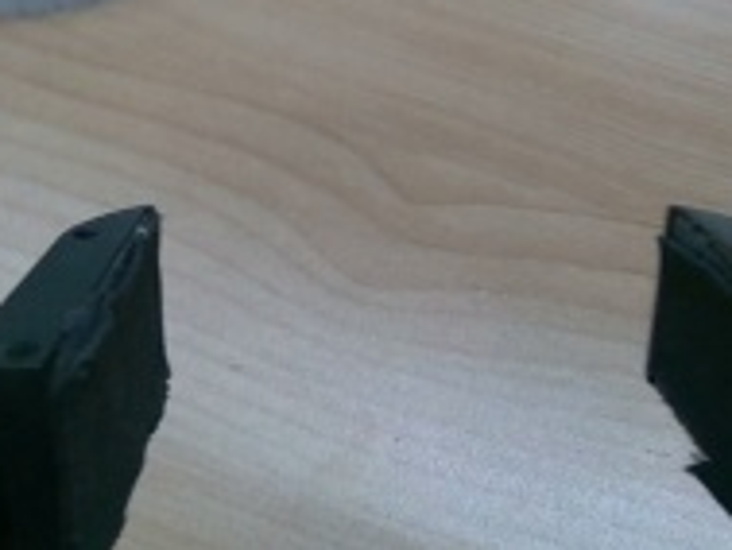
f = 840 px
1. distance from camera to the point at (513,331)?
That's 0.184 m.
2. Say the depth of the point at (319,470).
The point at (319,470) sits about 0.170 m away.
3. I'm trying to figure out how much farther back the point at (273,152) is than the point at (702,393). Any idea?
Close to 0.117 m.
